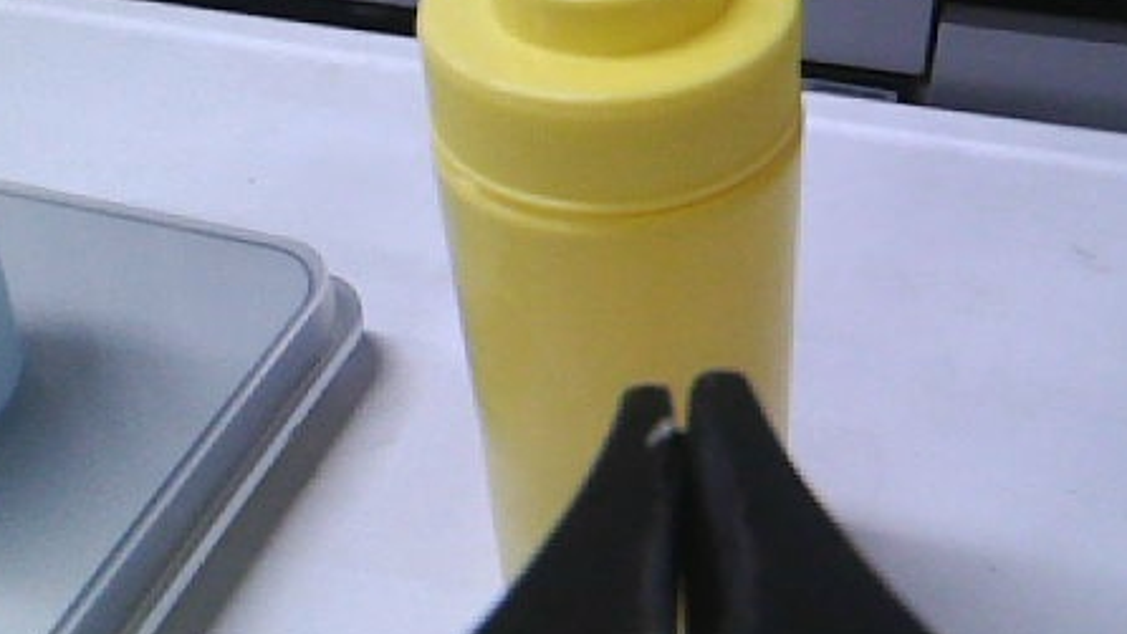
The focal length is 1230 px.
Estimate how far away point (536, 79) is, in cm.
17.1
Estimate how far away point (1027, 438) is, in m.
0.320
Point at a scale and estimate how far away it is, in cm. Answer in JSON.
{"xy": [183, 342], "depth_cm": 30.7}
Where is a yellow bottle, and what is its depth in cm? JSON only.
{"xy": [610, 39], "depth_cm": 17.2}
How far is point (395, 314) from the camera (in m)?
0.361
